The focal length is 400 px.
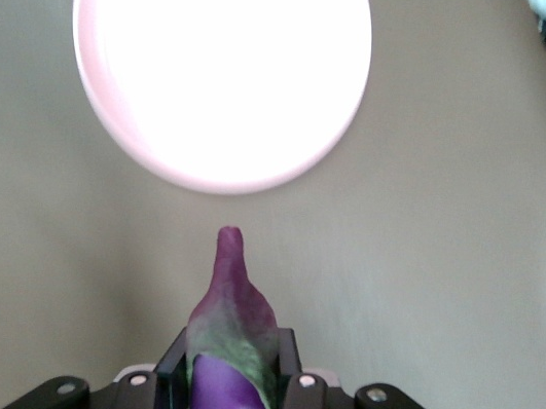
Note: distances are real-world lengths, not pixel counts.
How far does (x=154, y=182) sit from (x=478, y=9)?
283mm

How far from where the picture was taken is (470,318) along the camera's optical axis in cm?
35.5

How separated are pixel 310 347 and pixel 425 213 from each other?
0.149 metres

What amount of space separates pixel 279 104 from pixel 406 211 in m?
0.137

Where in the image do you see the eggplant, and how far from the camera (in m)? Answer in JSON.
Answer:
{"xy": [227, 355], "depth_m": 0.116}

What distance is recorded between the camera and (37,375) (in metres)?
0.306

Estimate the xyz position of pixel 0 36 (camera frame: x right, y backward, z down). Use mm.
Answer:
(-187, -268, -115)

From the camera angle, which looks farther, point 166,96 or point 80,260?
point 80,260

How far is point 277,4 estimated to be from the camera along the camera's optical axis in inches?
11.33

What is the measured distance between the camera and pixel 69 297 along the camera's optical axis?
0.301 metres

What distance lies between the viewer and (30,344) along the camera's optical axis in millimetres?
302

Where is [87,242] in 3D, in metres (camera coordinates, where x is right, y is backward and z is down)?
(-0.141, -0.297, 0.029)

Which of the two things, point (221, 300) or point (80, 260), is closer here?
point (221, 300)

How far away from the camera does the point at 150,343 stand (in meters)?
0.316

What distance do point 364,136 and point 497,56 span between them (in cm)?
12.5

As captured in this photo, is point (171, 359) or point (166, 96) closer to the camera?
point (171, 359)

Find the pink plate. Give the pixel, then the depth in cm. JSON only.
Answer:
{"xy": [123, 140], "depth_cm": 27.2}

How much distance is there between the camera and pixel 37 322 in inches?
11.81

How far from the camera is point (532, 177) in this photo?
344mm
